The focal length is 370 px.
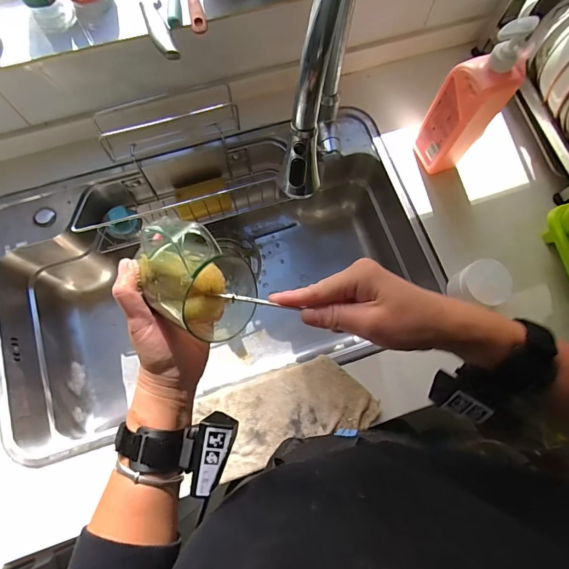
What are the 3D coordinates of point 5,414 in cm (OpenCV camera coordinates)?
(-46.2, 21.6, 61.0)

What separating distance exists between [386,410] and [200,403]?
0.315 m

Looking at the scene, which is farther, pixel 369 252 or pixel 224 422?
pixel 369 252

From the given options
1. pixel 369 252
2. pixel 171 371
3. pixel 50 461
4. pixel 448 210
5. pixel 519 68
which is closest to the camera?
pixel 171 371

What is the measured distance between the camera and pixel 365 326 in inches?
10.90

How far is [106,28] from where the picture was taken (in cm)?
64.0

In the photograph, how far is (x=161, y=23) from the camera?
1.978 feet

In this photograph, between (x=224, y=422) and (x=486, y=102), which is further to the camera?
(x=486, y=102)

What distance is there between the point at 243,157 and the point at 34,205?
42.2 cm

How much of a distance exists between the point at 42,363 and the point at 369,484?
27.42 inches

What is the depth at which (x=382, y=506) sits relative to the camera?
0.889 feet

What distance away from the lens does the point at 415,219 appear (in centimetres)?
70.9

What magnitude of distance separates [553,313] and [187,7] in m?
0.833

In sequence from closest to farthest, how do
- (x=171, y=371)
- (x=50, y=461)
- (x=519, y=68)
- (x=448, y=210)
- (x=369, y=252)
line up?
1. (x=171, y=371)
2. (x=519, y=68)
3. (x=50, y=461)
4. (x=448, y=210)
5. (x=369, y=252)

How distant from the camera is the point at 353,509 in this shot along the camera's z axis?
0.278 metres

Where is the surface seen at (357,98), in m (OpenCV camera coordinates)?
(0.167, -0.426, 0.842)

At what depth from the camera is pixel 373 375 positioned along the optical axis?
0.626 meters

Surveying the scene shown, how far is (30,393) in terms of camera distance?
0.675 metres

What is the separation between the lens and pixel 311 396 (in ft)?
2.035

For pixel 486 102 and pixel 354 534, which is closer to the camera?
pixel 354 534

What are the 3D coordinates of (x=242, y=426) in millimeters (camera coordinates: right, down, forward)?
(-70, 235, 603)

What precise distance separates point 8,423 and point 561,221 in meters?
0.993

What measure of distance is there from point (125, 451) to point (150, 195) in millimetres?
641
